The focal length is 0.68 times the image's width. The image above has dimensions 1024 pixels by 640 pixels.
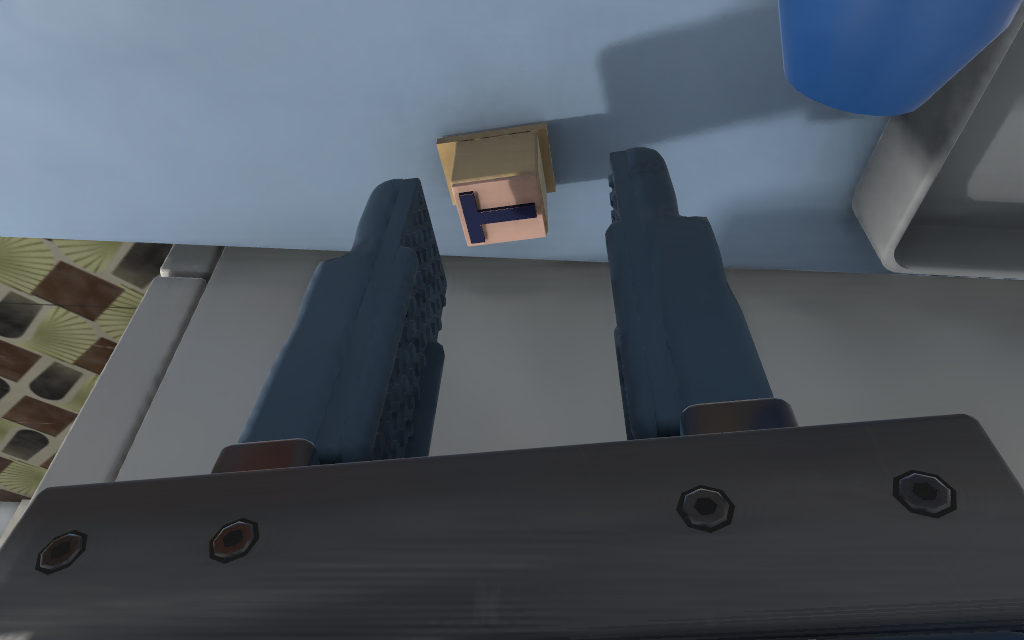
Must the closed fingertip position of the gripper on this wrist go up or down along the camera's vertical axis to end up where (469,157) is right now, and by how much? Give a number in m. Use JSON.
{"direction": "up", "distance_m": 0.020}

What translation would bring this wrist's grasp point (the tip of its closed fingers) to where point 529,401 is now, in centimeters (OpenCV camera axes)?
(0.3, 4.6, 5.9)

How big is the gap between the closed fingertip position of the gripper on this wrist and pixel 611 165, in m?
0.025

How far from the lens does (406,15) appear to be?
0.167 metres

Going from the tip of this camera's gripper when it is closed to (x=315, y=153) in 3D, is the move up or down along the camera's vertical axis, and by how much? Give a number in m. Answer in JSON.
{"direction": "up", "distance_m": 0.025}

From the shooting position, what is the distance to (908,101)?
0.248ft

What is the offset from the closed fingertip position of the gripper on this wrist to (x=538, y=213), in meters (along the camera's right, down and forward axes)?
(0.004, -0.006, 0.026)

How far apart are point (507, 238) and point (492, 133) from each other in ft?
0.094

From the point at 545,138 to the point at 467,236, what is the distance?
3.3 cm

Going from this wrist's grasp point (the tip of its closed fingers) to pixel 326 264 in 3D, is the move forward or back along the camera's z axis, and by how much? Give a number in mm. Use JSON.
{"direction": "back", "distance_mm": 30}

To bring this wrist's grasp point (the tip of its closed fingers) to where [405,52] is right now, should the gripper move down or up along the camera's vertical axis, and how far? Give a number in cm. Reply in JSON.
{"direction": "up", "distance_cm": 4.5}

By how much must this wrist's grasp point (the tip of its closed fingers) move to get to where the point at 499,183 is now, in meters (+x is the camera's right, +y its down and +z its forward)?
(-0.005, -0.012, 0.019)

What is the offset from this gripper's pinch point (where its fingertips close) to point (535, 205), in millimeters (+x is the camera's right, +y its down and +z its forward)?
(4, -8, 24)

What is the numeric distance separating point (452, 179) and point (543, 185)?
0.026m

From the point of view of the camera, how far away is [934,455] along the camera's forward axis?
61 millimetres

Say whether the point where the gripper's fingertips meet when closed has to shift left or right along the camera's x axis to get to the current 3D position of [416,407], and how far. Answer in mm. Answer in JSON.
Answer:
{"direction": "left", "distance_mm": 19}

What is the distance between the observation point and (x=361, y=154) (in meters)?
0.194

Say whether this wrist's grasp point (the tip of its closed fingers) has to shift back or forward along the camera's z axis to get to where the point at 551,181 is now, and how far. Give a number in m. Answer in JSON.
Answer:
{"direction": "forward", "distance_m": 0.043}

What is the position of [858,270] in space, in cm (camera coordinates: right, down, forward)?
(11.0, -1.6, 22.2)

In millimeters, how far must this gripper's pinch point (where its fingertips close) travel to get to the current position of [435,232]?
67
